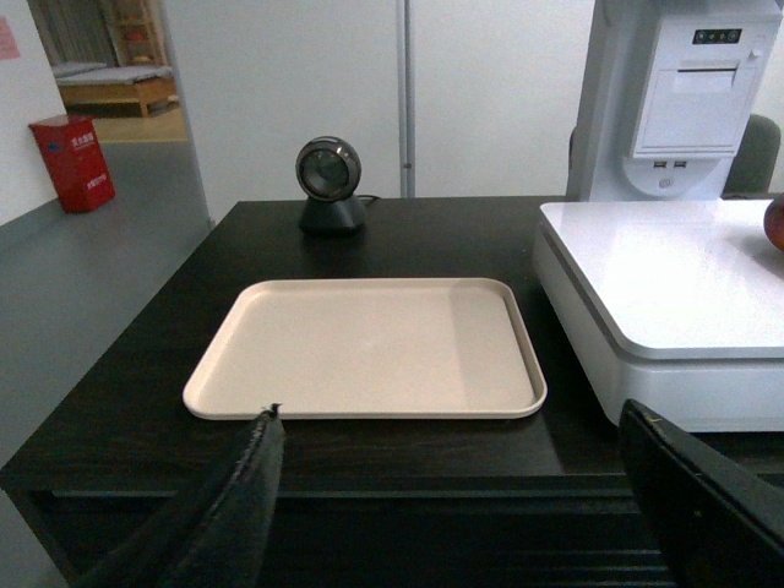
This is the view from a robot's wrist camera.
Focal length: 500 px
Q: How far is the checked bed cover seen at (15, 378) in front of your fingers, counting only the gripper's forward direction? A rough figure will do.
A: not in the image
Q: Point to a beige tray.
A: (366, 349)
